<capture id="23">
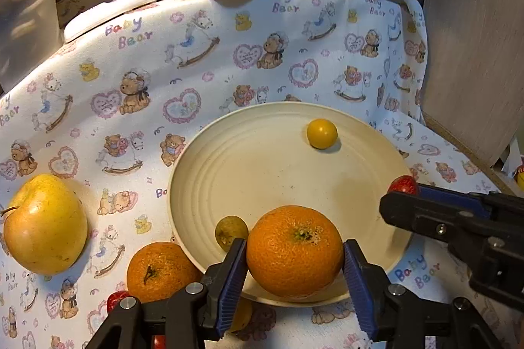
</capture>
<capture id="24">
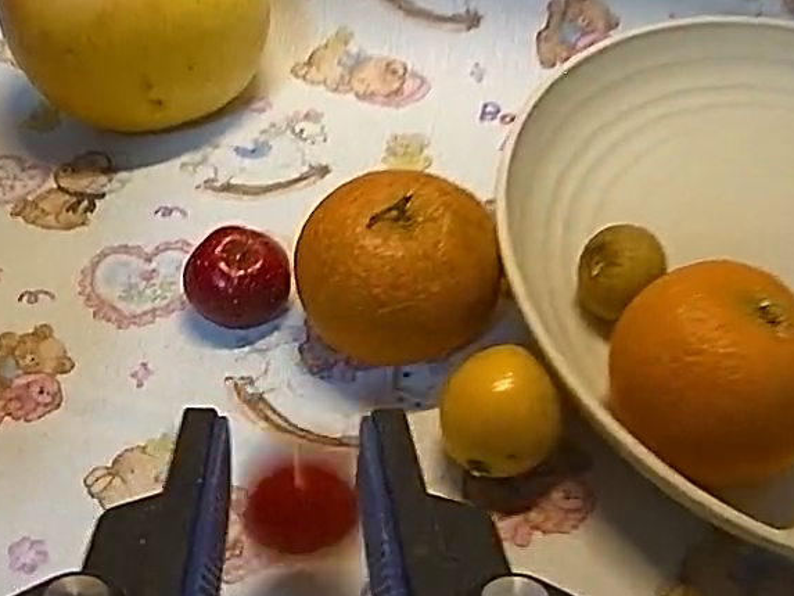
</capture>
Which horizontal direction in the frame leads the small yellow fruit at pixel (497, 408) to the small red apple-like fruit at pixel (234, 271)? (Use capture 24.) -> left
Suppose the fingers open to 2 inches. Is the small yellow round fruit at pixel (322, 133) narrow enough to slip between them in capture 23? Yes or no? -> yes
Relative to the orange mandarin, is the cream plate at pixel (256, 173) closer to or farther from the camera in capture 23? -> farther
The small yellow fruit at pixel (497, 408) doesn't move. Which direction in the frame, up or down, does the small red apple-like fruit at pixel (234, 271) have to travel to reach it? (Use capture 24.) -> down
